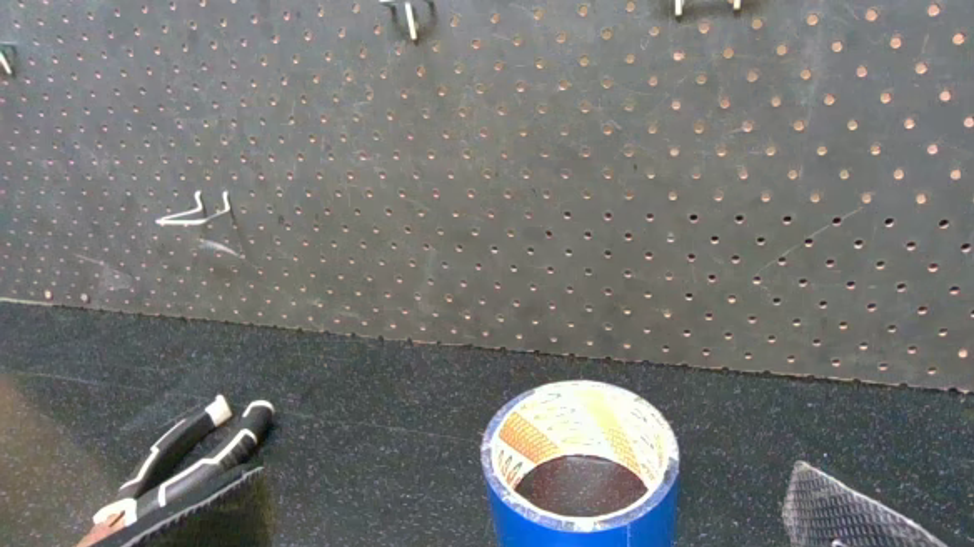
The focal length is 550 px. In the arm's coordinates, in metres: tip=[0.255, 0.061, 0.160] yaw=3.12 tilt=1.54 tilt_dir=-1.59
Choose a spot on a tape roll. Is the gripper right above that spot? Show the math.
Tape roll: at (582, 484)
Spot straight below the gripper: below the image
Offset right in the image ≈ 0.011 m
Offset up in the image ≈ 0.135 m
Image right, in the arm's axes = (cos(yaw), sin(yaw)) = (cos(3.12), sin(3.12)) = (-1.000, 0.022)
Image up, in the arm's axes = (-sin(yaw), cos(yaw)) = (-0.022, -1.000)
Move = offset right · image right + offset up · image up = 0.011 · (-1.000, 0.022) + 0.135 · (-0.022, -1.000) = (-0.014, -0.135) m
Goal = tip + move = (0.255, 0.061) + (-0.014, -0.135) = (0.241, -0.074) m
Length of the move = √((-0.014)² + (-0.135)²) = 0.136 m
Lined up (within 0.02 m)? 0.136 ≥ 0.02, so no
